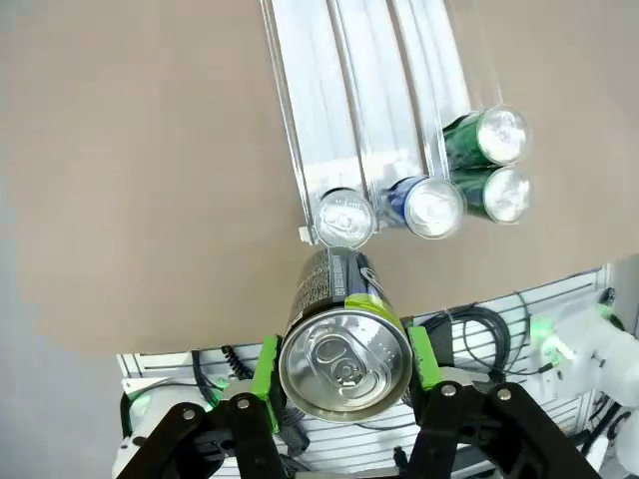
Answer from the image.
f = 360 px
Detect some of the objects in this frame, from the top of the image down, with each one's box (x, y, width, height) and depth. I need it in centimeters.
green soda can: [443, 106, 87, 64], 27.4 cm
green soda can: [450, 167, 81, 57], 28.5 cm
silver can: [384, 177, 81, 63], 28.7 cm
silver can: [315, 188, 60, 60], 30.6 cm
silver can: [279, 247, 133, 176], 12.3 cm

